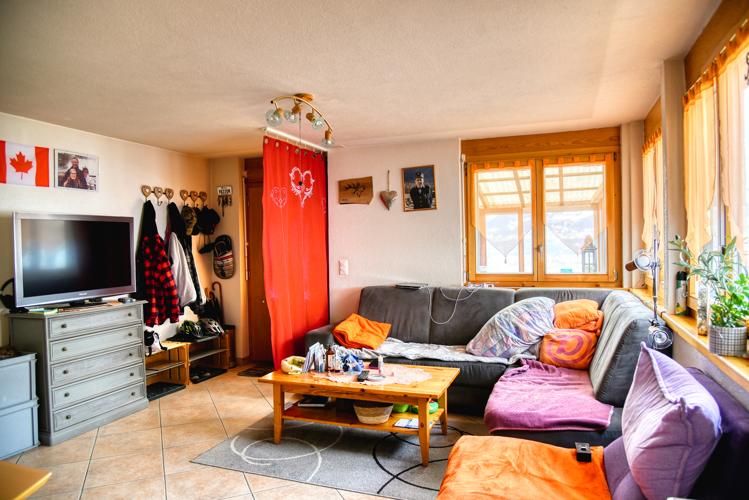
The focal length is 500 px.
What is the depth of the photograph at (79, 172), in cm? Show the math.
Edge pixels: (54, 170), (98, 170)
True size ≈ 34.7 cm
Size in the image = 98 - 54 = 44 px
Distance = focal length · true size / size in the image = 500 · 34.7 / 44 = 394.3 cm
